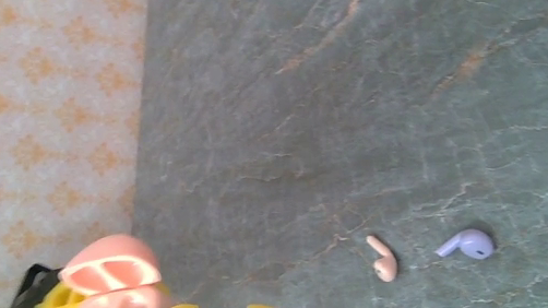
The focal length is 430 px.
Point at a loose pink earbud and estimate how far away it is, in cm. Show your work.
Location: (388, 268)
Endpoints: (379, 240), (389, 281)
Apparent size = sqrt((389 - 379)**2 + (281 - 240)**2) = 42 px
True size ~ 2.8 cm
Distance = focal length * true size / apparent size = 430 * 2.8 / 42 = 28.7 cm
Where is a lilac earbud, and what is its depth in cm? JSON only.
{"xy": [467, 244], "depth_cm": 23.4}
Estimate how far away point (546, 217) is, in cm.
21.3
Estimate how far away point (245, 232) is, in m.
0.432
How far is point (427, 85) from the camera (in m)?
0.274
